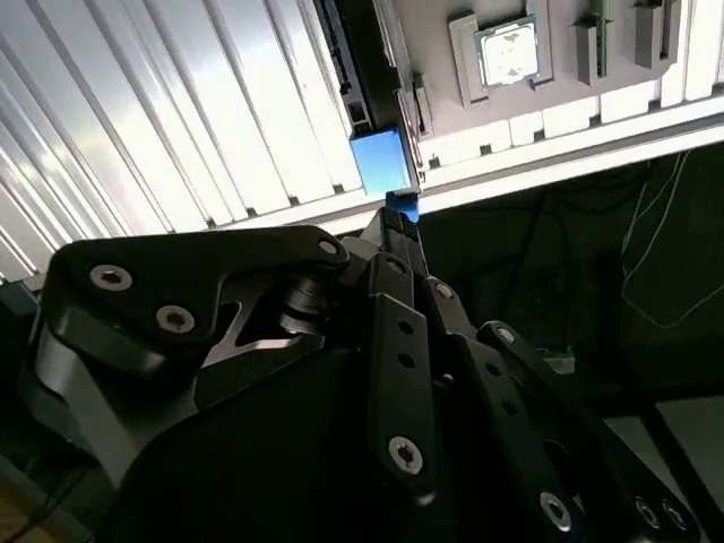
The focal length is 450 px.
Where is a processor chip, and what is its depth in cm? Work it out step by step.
Pixel: (509, 45)
Edge pixels: (478, 57), (536, 47)
Size in pixels = sqrt((536 - 478)**2 + (57 - 47)**2) = 59 px
Physical size ~ 3.6 cm
Distance from the camera = focal length * physical size / size in pixels = 450 * 3.6 / 59 = 27.5 cm
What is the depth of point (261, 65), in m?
0.32
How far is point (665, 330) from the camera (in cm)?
146.7
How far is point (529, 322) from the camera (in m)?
1.45
